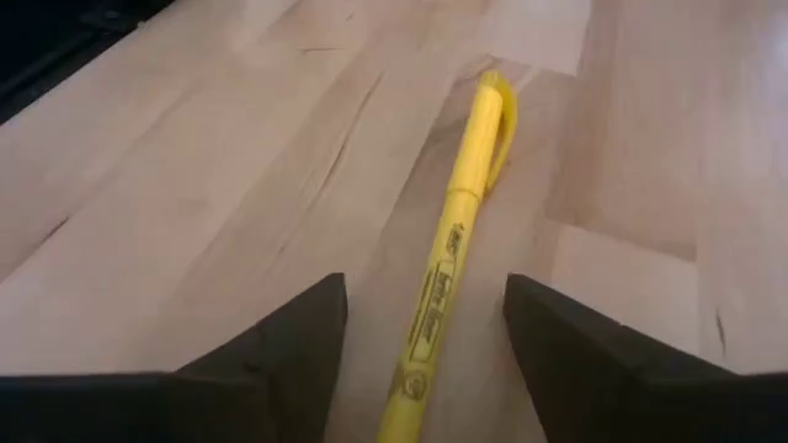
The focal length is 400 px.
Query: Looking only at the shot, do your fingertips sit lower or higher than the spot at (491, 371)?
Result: The fingertips are higher in the shot.
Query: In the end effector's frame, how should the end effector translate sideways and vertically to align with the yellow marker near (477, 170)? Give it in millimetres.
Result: To line the gripper up with the yellow marker near (477, 170) in its own frame, it should move 17 millimetres right and 27 millimetres up.
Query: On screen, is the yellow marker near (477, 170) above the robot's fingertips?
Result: Yes.
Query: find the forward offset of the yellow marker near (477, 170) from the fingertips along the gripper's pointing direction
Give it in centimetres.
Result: 2.9 centimetres in the pointing direction.
